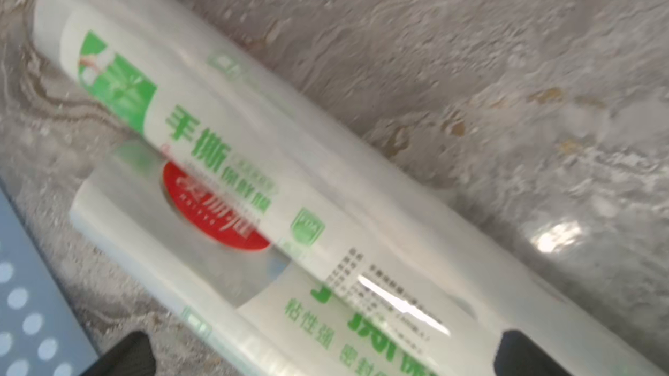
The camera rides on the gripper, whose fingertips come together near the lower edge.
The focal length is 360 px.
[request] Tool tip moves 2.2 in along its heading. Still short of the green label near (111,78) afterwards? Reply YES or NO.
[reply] YES
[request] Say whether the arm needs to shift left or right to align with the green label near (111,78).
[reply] left
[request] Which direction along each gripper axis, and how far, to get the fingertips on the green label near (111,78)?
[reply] 3.4 in left; 1.9 in up; 2.8 in forward
